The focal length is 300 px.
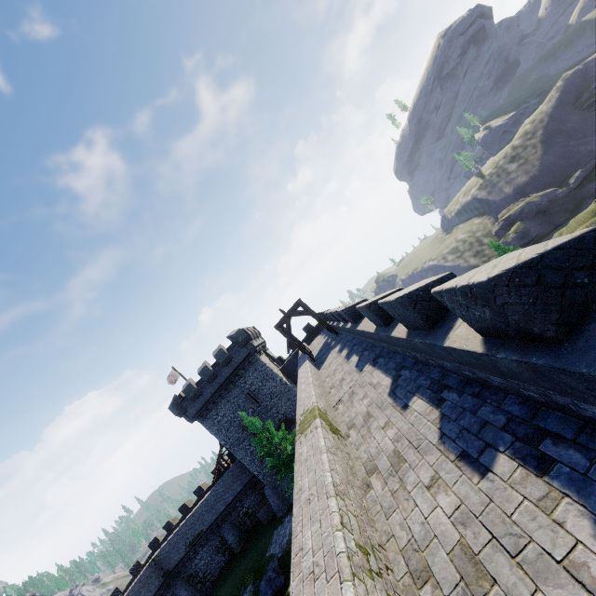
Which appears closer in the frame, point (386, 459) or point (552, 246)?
point (552, 246)

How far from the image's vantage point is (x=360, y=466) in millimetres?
6688

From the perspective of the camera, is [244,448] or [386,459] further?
[244,448]

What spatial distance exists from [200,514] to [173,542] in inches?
177

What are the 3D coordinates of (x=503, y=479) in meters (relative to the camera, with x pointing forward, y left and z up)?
(3.70, -2.55, -2.25)

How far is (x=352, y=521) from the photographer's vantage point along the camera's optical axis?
172 inches

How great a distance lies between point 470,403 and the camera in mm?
5191

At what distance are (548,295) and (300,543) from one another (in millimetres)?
4634

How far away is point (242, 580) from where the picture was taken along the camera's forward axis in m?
28.0

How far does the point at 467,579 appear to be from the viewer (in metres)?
3.22

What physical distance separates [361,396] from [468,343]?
19.5 feet

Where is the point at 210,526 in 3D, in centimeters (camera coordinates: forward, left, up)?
(3569, 1043, -2738)

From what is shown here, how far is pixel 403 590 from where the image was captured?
3732 millimetres

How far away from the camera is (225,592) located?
96.3 ft

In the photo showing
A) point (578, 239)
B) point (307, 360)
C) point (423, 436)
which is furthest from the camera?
point (307, 360)

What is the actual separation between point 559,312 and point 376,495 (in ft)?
14.6

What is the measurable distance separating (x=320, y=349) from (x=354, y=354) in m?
11.9

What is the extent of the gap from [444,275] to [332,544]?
4.99 m

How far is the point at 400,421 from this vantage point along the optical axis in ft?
21.9

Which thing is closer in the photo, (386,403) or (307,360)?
(386,403)

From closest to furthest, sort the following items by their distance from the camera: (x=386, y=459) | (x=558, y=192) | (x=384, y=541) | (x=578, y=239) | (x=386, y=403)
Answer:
1. (x=578, y=239)
2. (x=384, y=541)
3. (x=386, y=459)
4. (x=386, y=403)
5. (x=558, y=192)

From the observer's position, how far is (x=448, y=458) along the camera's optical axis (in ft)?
15.5

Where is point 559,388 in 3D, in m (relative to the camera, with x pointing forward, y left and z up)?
(3.20, -2.81, -0.98)
